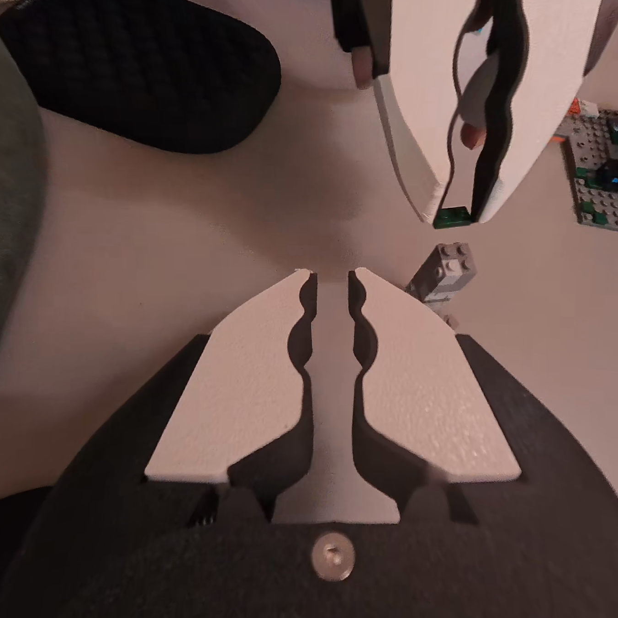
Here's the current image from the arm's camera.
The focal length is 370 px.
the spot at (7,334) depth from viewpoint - 19.0 cm
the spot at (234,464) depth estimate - 6.6 cm
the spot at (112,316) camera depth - 19.7 cm
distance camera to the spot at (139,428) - 7.4 cm
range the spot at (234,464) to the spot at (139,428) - 2.1 cm
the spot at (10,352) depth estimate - 18.7 cm
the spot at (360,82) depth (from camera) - 14.6 cm
